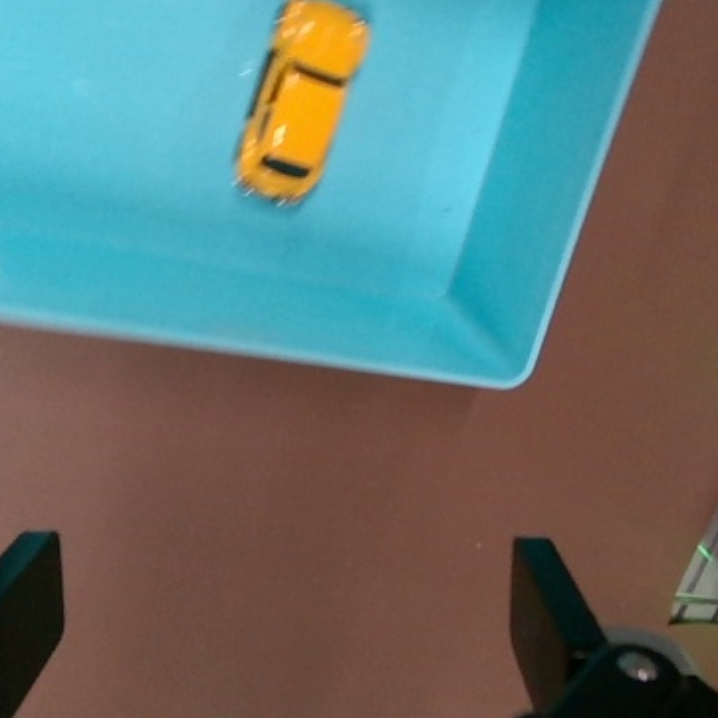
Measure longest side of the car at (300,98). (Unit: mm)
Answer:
106mm
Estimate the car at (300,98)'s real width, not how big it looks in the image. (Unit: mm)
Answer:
45mm
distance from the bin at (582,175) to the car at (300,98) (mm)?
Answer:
146mm
